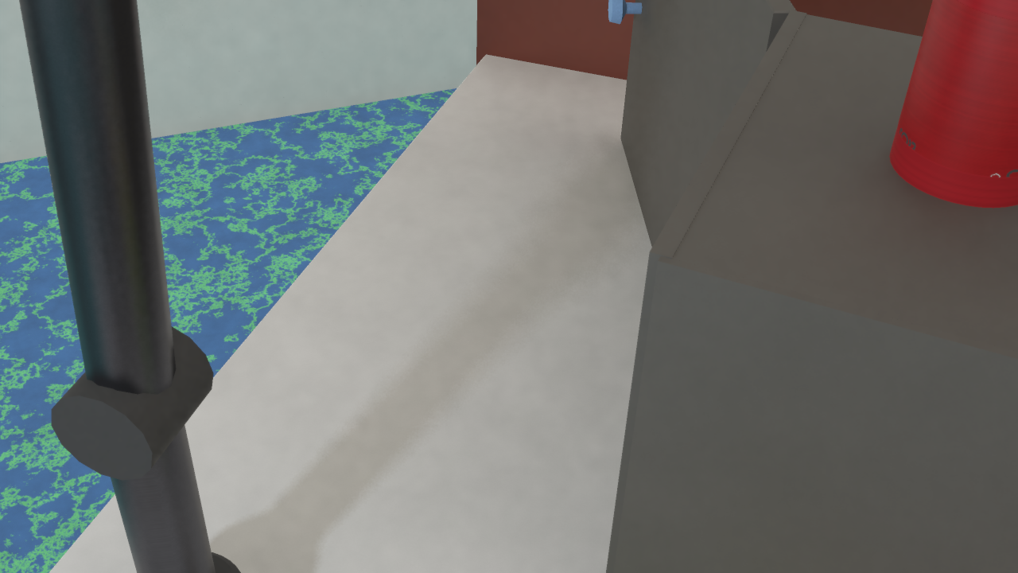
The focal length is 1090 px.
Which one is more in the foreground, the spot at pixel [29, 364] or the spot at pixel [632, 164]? The spot at pixel [632, 164]
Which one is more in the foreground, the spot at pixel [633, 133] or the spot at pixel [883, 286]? The spot at pixel [883, 286]
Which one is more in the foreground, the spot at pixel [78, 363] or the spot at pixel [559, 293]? The spot at pixel [559, 293]
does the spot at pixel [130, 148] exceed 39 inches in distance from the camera Nope
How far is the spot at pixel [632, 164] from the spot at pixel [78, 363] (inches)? 52.4 inches
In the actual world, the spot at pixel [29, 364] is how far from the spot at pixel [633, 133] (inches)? 55.0 inches
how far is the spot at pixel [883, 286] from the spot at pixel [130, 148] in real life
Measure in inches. 11.4 inches
